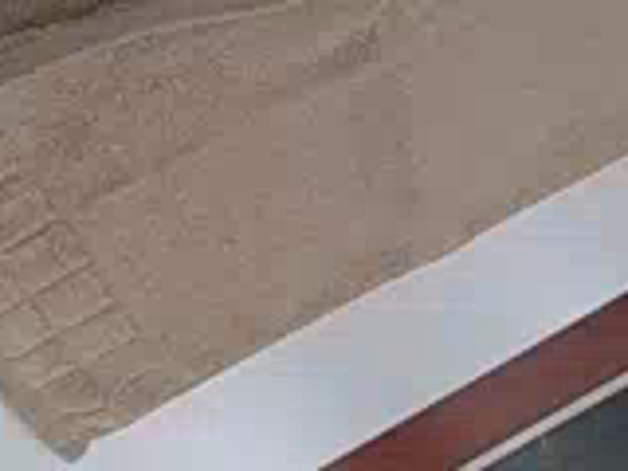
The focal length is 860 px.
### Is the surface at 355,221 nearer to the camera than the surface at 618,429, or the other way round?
That's the surface at 355,221.

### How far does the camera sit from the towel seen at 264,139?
About 34.8 cm from the camera.

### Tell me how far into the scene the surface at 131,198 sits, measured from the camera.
Depth: 33.4 cm.

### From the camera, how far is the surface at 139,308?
The camera is 37.9 cm from the surface at 139,308.

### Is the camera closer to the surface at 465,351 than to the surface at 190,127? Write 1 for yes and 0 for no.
0

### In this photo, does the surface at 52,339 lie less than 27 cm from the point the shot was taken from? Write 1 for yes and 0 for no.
0

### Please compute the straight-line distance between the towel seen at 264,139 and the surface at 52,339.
Estimated: 12.7 cm.

